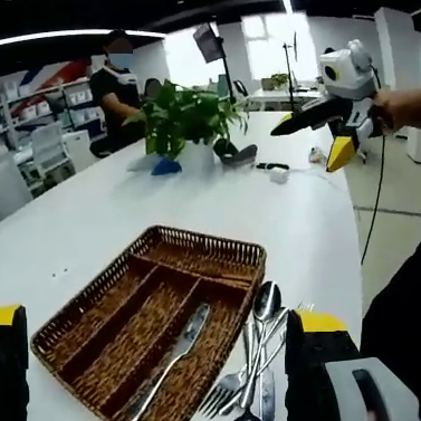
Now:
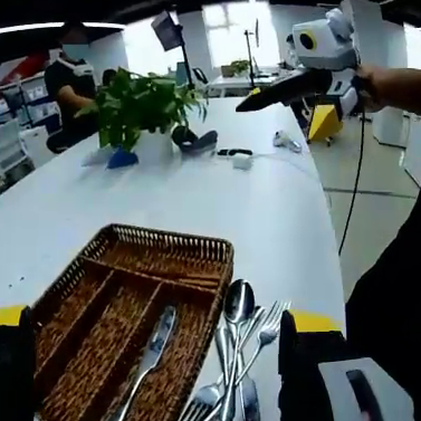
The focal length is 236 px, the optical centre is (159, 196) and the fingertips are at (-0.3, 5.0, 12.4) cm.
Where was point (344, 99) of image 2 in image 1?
[360, 130]
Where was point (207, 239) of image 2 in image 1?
[243, 244]
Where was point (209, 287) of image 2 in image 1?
[242, 286]
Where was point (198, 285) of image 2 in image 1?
[232, 283]
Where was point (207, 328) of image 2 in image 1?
[237, 321]
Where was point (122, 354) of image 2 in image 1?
[157, 340]
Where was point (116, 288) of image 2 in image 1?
[157, 283]
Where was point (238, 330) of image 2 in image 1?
[264, 327]
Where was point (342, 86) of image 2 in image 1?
[359, 117]
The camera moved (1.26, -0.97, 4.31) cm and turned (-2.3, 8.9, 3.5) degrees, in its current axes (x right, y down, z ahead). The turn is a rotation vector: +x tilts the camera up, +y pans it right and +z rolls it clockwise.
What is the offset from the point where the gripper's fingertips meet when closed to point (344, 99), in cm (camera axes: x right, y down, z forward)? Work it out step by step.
Same point in image 1: (360, 130)
Lens distortion: too large to triangulate
Estimated depth ≈ 16.7 cm
Right of the camera ≈ 18.6 cm
Down from the camera ≈ -9.7 cm
Offset = (right, down, depth) - fingertips = (18.6, -9.7, 16.7) - (-0.3, 5.0, 12.4) = (18.9, -14.7, 4.3) cm
Would the fingertips close on that exact spot? no
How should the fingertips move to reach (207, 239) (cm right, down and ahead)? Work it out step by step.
Same point in image 1: (243, 244)
Lens distortion: too large to triangulate
Estimated depth ≈ 37.0 cm
Right of the camera ≈ 7.7 cm
Down from the camera ≈ 6.9 cm
Offset = (right, down, depth) - fingertips = (7.7, 6.9, 37.0) - (-0.3, 5.0, 12.4) = (8.0, 1.9, 24.6) cm
Would the fingertips close on that exact spot? no
